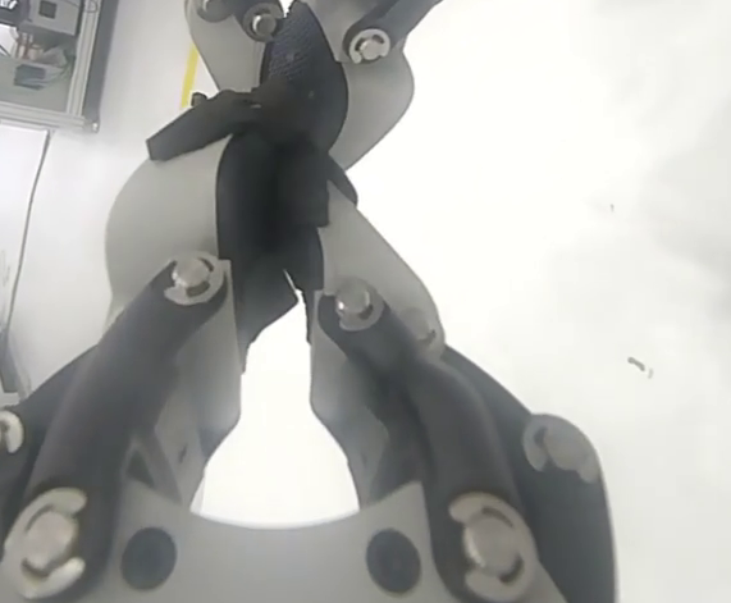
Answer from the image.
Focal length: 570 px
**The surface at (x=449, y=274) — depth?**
It's about 39.7 cm away.

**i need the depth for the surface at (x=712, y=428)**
29.9 cm from the camera.

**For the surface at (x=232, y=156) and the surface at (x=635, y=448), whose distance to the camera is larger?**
The surface at (x=635, y=448), it's more distant.

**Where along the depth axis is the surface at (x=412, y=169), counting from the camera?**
Estimated at 41.6 cm.

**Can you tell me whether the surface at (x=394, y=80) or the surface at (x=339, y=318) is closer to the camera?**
The surface at (x=339, y=318), it seems.

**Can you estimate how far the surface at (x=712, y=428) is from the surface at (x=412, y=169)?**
Just about 21.9 cm.

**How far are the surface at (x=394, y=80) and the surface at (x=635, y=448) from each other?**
That's roughly 25.1 cm.

